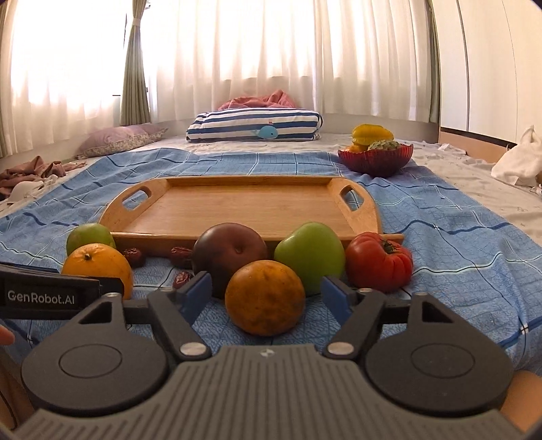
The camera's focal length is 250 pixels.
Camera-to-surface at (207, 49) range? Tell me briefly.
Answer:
The scene depth at the surface at (207, 49) is 155.5 centimeters.
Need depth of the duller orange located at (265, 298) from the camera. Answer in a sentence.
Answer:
The estimated depth of the duller orange located at (265, 298) from the camera is 14.7 centimeters.
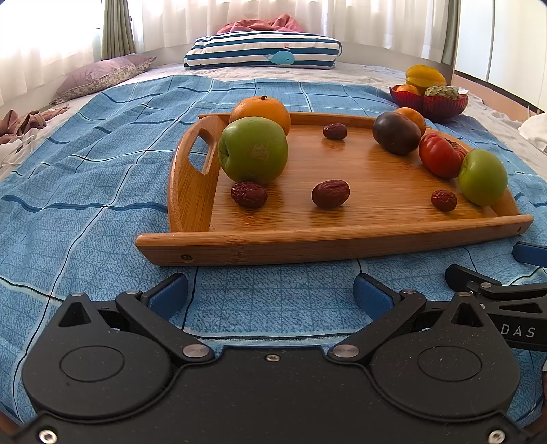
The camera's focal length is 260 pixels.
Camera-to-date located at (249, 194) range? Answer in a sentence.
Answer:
The scene depth at the date located at (249, 194) is 19.1 centimeters.
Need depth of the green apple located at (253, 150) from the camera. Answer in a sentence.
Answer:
The estimated depth of the green apple located at (253, 150) from the camera is 18.9 centimeters.
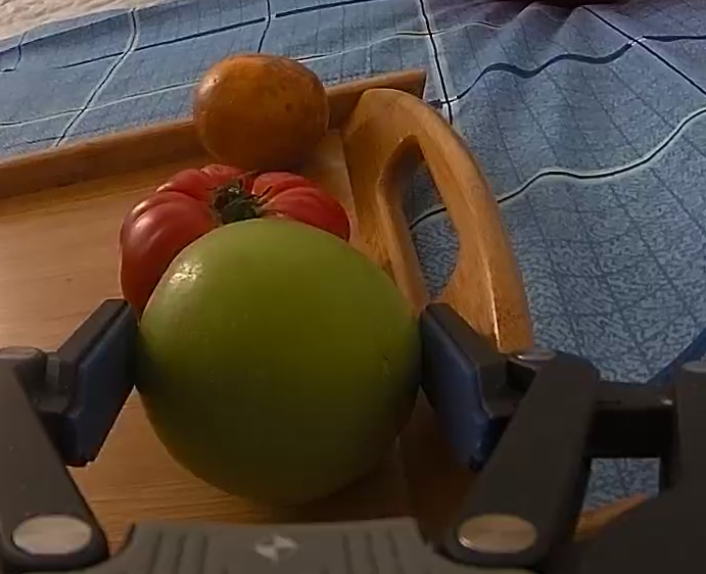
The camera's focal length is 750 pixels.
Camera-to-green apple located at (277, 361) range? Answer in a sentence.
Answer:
The scene depth at the green apple located at (277, 361) is 12.3 centimeters.
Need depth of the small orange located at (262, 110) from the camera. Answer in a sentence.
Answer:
The estimated depth of the small orange located at (262, 110) from the camera is 28.4 centimeters.
